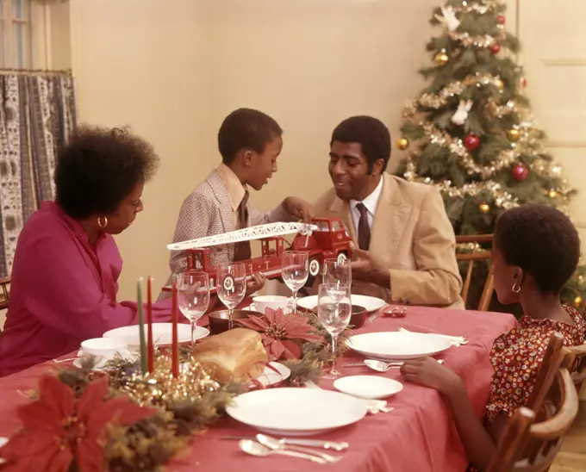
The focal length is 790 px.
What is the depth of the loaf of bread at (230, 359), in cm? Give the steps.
Opposite edges: (192, 355), (267, 355)
Actual span ≈ 15.4 cm
Span in pixels = 267 - 192 = 75 px
Depth = focal length * actual span / span in pixels = 790 * 15.4 / 75 = 162.2 cm
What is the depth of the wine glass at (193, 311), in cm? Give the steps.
Opposite edges: (188, 271), (193, 344)
Actual span ≈ 16.1 cm
Span in pixels = sqrt((193 - 188)^2 + (344 - 271)^2) = 73 px
Depth = focal length * actual span / span in pixels = 790 * 16.1 / 73 = 174.2 cm
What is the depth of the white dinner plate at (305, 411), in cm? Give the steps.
Opposite edges: (225, 410), (366, 410)
Actual span ≈ 26.8 cm
Span in pixels = 366 - 225 = 141 px
Depth = focal length * actual span / span in pixels = 790 * 26.8 / 141 = 150.2 cm
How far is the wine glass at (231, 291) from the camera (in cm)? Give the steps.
Opposite edges: (231, 263), (231, 328)
Actual span ≈ 15.9 cm
Span in pixels = 328 - 263 = 65 px
Depth = focal length * actual span / span in pixels = 790 * 15.9 / 65 = 193.2 cm
